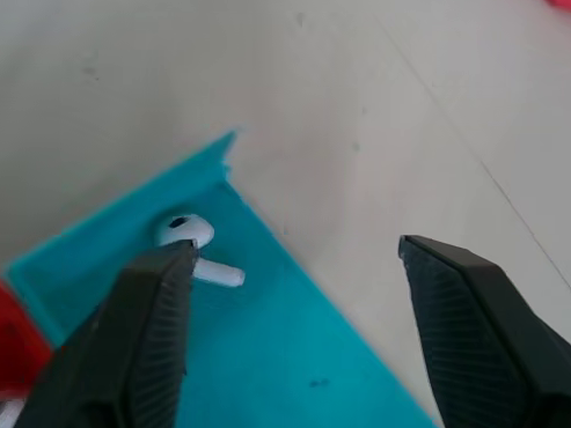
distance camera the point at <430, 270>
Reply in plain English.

Roughly 8.7 cm from the viewpoint.

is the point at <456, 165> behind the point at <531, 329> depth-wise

Yes

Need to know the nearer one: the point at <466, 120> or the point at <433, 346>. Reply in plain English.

The point at <433, 346> is in front.

